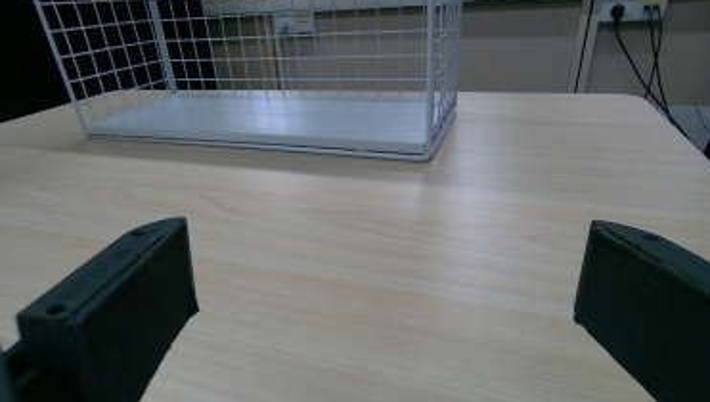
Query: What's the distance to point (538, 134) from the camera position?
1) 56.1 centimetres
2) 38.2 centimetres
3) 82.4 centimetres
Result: 2
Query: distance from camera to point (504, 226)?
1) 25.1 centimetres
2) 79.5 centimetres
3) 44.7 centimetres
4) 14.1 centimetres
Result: 1
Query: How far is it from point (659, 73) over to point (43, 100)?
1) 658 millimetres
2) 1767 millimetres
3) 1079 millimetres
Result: 2
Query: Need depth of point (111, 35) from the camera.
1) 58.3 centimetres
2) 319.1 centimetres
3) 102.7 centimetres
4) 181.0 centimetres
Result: 3
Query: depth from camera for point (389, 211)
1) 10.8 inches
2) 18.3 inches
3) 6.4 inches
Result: 1
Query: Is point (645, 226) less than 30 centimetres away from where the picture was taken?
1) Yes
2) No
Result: 1
